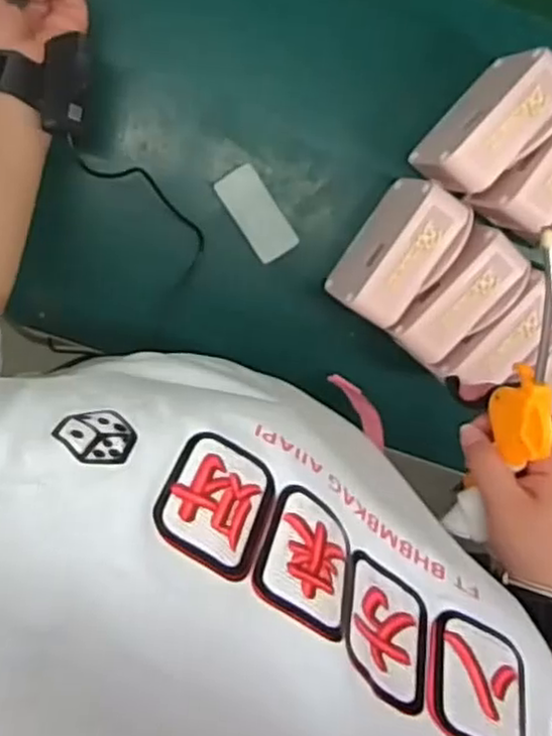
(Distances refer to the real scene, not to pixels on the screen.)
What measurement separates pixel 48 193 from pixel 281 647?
49.8 cm

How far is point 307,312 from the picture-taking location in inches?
26.73

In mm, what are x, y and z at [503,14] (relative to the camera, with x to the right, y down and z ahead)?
(209, -327, 637)

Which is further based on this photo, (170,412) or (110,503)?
(170,412)

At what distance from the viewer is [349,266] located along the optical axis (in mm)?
650

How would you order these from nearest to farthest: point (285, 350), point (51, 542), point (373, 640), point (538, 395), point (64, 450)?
point (51, 542), point (64, 450), point (373, 640), point (538, 395), point (285, 350)

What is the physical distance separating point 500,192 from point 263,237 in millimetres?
210

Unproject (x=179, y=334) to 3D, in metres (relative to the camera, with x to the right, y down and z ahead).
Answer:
(-0.095, -0.034, 0.682)

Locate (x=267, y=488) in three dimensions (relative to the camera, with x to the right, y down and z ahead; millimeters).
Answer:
(-4, 47, 296)

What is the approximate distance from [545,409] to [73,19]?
0.45 meters

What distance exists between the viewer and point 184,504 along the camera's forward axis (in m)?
0.27

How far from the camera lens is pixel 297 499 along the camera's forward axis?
297mm

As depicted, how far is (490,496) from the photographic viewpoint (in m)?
0.51

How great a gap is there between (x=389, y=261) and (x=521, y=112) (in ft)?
0.53

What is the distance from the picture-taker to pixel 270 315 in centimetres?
67.5

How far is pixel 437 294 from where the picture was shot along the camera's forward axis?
2.014 ft

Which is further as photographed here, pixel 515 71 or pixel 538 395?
pixel 515 71

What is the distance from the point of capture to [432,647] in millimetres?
301

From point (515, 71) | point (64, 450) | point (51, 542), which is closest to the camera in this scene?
point (51, 542)

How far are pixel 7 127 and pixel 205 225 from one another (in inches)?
9.23

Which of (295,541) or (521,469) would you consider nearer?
(295,541)

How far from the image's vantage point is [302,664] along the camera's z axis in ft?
0.82
